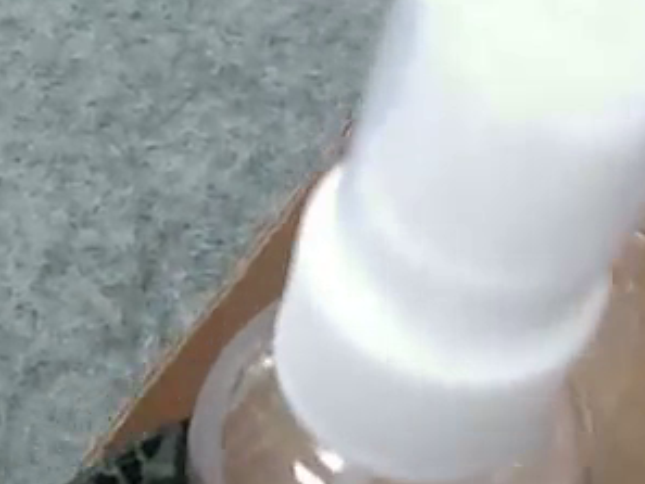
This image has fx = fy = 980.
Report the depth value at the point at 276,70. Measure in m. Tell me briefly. Close to 0.261 meters.
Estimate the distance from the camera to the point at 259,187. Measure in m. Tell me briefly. 0.236 meters from the camera.
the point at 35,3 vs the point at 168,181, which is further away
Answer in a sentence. It would be the point at 35,3.
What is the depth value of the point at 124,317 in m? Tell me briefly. 0.210 meters from the camera.
